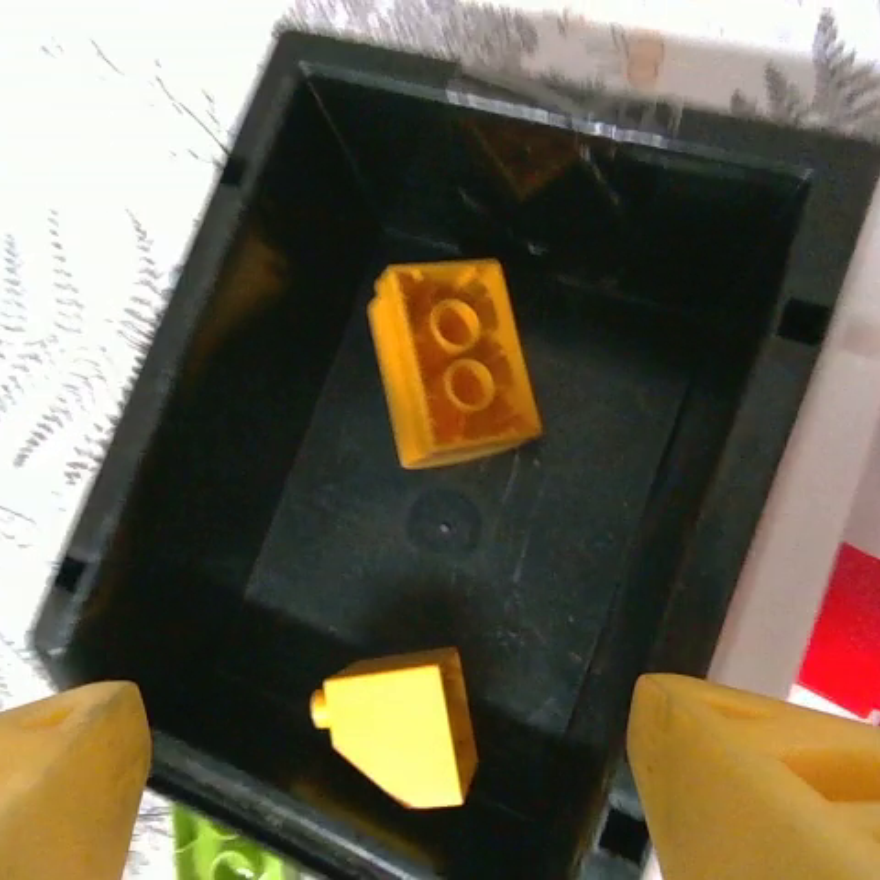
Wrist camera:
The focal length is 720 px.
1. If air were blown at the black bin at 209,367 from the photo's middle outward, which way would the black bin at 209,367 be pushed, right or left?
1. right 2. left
2
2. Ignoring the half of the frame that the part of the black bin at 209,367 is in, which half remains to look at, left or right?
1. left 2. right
2
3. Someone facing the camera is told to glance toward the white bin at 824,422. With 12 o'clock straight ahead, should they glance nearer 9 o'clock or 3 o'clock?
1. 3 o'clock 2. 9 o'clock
2
